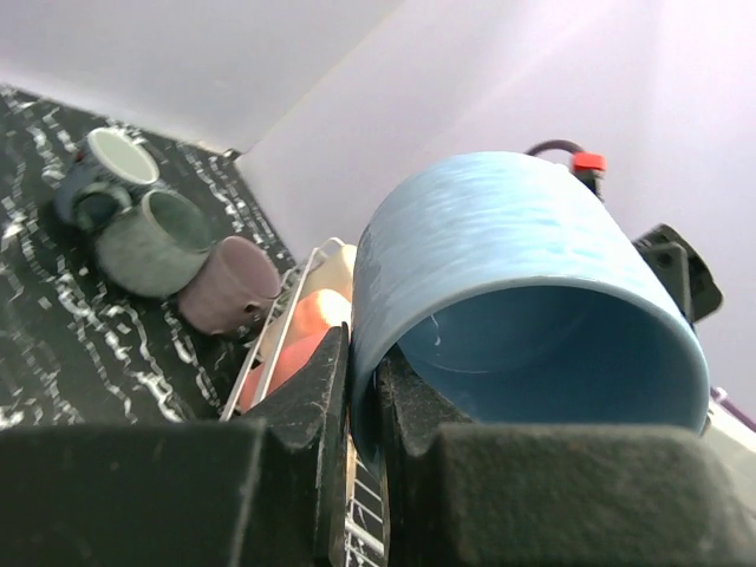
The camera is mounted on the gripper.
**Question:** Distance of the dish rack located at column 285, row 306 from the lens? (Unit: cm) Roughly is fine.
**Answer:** around 50 cm

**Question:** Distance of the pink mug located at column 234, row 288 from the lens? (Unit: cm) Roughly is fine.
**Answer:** around 48 cm

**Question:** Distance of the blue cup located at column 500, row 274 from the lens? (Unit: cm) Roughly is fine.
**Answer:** around 10 cm

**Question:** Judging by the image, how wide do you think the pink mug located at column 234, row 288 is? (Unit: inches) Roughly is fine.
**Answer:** around 3 in

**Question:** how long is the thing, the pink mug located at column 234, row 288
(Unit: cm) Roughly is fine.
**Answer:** around 12 cm

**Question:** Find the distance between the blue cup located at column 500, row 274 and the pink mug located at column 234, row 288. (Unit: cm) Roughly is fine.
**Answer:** around 42 cm

